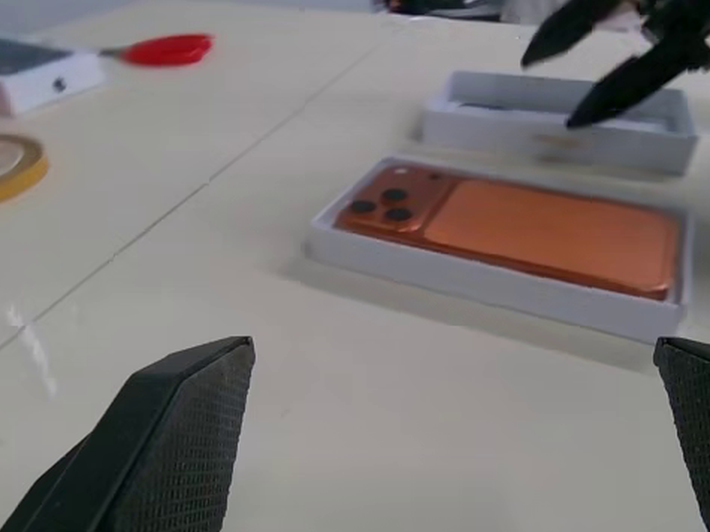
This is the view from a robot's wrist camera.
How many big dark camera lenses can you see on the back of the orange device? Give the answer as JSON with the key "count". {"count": 3}
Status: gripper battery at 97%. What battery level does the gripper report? The gripper reports a battery level of 97%.
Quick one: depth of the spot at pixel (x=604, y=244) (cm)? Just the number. 27.0
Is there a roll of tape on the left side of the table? Yes, part of a yellowish roll of tape is visible at the left edge.
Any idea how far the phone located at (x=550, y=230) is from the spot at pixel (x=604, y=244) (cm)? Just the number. 2.6
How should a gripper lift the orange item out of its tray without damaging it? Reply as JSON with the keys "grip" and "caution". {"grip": "hold it gently by its side edges", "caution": "avoid pressing on the camera lenses or dropping it"}
